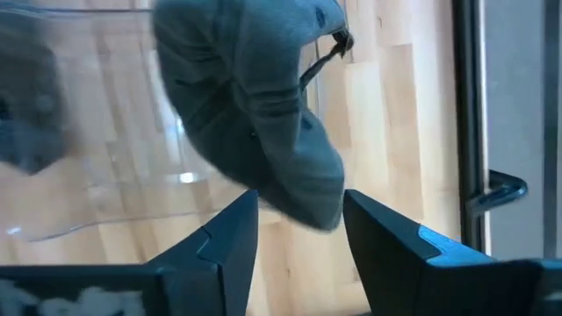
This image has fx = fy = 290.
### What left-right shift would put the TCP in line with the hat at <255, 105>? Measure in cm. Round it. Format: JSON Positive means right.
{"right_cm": -2}

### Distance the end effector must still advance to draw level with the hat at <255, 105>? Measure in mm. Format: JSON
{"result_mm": 34}

